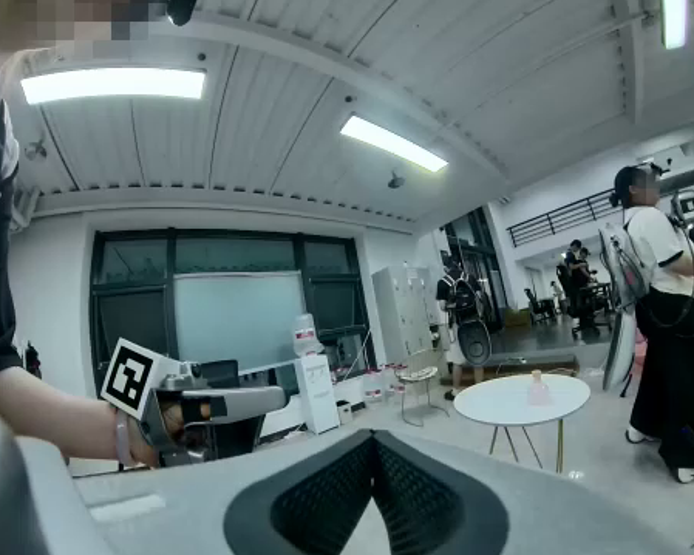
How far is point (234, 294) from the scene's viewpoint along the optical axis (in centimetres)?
289.9

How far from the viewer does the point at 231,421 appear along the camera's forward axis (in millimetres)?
194

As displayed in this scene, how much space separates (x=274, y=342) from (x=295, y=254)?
130.4cm

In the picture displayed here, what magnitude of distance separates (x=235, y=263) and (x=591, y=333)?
5244 mm

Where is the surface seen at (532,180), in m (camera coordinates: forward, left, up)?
(2.616, -2.498, 1.460)

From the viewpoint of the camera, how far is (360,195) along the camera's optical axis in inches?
131.03

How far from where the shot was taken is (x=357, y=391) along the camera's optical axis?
9.541ft

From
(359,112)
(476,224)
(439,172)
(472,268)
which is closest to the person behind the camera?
(359,112)

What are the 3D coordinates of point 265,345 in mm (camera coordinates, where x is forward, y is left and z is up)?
(2893, 1071, -850)

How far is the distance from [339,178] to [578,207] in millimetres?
7322

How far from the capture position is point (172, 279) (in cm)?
256.3

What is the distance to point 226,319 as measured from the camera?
2.761 m

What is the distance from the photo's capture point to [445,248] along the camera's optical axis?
4.879 meters

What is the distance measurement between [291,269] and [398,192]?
6.250 ft

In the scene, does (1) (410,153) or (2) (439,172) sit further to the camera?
(2) (439,172)

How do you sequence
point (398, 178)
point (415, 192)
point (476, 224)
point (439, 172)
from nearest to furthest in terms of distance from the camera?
point (398, 178), point (439, 172), point (415, 192), point (476, 224)

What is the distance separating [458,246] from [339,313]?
387.9cm

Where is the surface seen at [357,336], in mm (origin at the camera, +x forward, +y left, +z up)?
(3584, -160, -917)

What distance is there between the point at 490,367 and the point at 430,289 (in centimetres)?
148.6

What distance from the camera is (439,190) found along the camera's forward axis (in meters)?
3.364

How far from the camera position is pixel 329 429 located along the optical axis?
224.9 centimetres

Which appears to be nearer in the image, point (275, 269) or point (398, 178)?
point (398, 178)

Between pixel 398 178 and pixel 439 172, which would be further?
pixel 439 172
